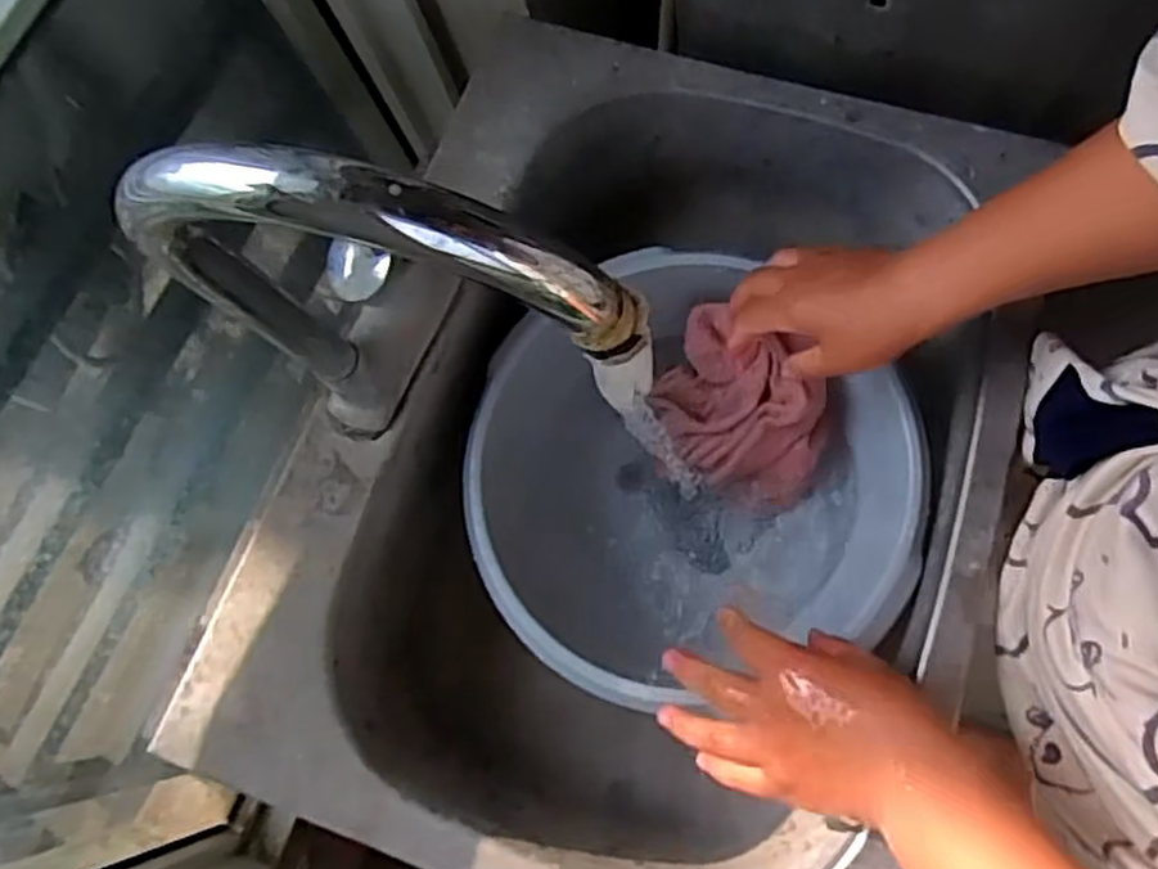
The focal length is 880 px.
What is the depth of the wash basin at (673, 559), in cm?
59.6
